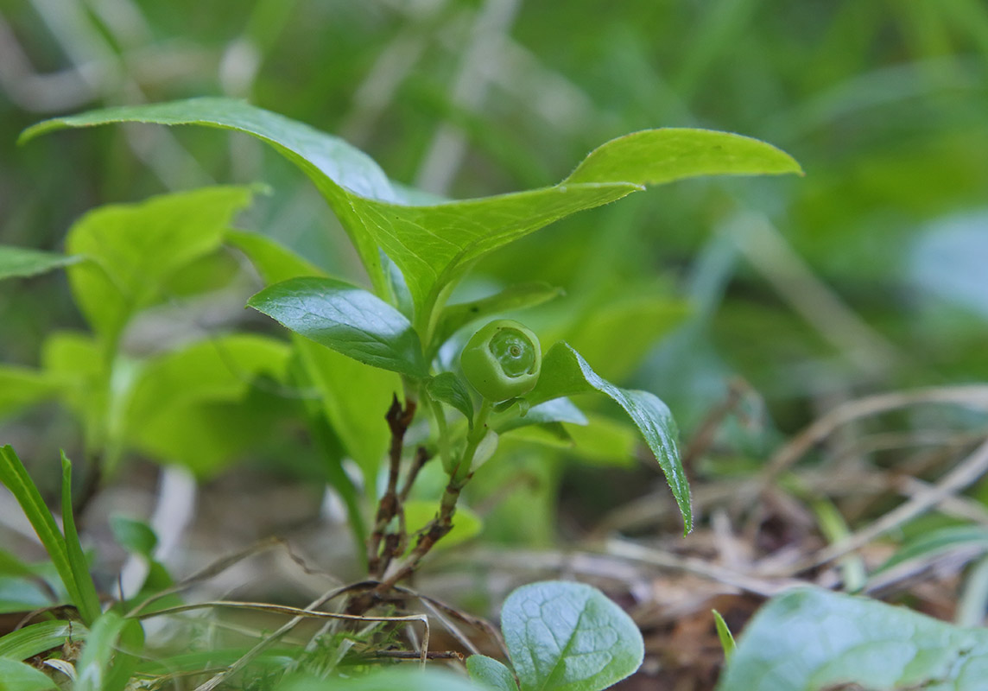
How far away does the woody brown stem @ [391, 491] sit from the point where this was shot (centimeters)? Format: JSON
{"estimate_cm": 8.5}

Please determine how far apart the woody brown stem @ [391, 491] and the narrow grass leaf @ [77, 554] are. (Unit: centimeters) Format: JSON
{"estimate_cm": 2.4}

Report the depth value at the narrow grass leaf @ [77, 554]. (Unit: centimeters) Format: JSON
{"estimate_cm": 7.9}

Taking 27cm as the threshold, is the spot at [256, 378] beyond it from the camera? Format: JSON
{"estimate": false}

